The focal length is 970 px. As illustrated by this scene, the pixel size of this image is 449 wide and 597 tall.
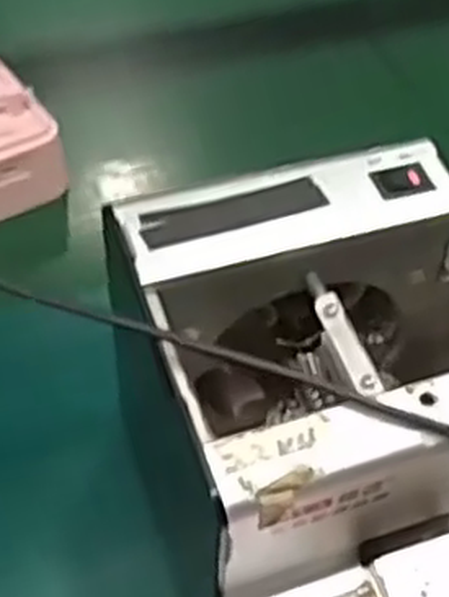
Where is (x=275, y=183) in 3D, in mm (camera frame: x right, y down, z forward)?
(18, -40, 341)

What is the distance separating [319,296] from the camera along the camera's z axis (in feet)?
1.085

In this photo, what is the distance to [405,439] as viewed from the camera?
27.8 cm

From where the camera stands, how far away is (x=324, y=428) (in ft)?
0.916

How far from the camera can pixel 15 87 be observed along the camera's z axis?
56.8cm

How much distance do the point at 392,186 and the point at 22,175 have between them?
0.873 feet

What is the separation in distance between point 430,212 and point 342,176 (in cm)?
3.4

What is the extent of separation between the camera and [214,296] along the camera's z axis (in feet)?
1.102

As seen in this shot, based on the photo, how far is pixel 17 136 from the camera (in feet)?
1.773

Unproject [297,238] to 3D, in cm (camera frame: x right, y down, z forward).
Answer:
(2.6, -2.0, 33.1)

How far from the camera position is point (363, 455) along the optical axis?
0.900ft

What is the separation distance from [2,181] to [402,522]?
1.020ft

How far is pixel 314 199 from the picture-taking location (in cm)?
33.7

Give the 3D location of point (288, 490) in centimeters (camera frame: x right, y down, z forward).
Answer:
(1.8, 5.4, 26.8)

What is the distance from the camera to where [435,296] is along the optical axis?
366mm

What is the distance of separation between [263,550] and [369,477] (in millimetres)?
59
